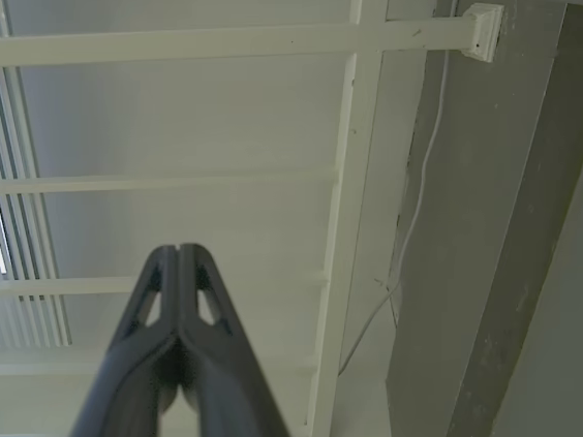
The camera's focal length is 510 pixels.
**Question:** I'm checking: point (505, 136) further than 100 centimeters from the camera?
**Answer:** No

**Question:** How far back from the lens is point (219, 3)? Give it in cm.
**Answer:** 87.2

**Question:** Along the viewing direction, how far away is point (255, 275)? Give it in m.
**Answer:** 1.135

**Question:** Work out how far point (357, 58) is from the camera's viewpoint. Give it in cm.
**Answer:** 71.8

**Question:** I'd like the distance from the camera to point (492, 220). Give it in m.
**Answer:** 0.765

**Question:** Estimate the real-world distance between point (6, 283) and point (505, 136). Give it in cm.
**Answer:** 78.2

